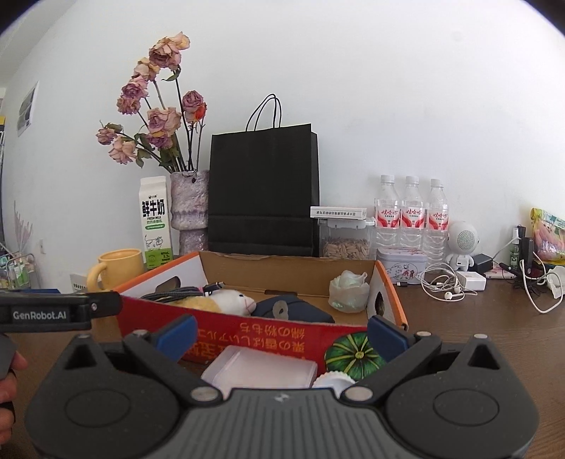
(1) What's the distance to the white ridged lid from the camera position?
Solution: Approximately 190 mm
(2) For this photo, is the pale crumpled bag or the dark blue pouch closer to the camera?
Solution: The dark blue pouch
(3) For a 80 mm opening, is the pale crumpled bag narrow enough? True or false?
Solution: True
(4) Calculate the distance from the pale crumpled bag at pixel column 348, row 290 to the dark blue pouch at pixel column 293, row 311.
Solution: Approximately 111 mm
